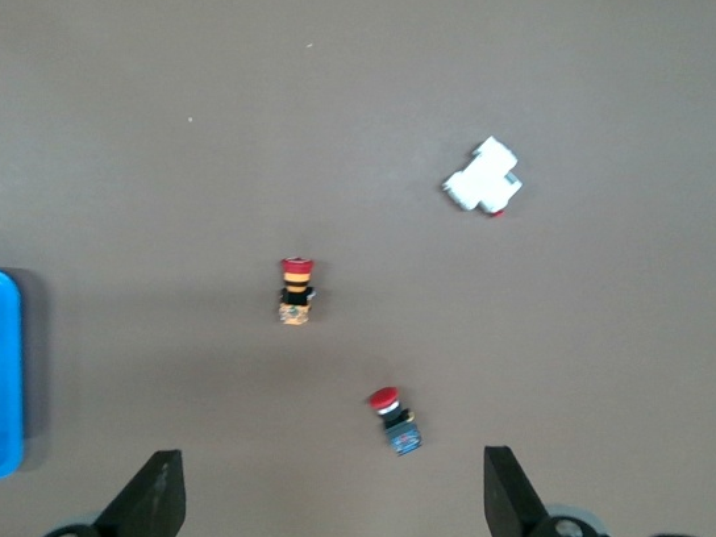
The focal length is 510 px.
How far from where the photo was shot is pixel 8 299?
0.605 meters

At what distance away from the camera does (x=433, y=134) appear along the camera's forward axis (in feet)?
2.002

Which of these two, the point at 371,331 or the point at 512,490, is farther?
the point at 371,331

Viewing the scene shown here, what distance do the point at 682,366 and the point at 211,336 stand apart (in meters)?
0.599

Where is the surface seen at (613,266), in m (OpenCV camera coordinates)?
(0.318, -0.002, 0.624)

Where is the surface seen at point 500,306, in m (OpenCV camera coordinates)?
(0.178, 0.047, 0.631)

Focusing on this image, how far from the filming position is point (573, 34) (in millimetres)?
595

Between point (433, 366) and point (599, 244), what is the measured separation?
0.255 m

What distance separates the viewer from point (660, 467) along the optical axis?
0.651 m

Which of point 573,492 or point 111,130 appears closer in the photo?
point 111,130

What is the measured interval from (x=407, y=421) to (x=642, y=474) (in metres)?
0.323

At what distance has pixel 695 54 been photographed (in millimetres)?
594

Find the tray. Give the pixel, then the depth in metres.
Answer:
(3, 375), 0.643 metres

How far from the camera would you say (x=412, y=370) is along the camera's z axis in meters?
0.642

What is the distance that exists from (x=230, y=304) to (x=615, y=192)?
1.614 ft

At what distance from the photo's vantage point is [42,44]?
1.984 ft

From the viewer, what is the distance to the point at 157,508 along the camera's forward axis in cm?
13.0
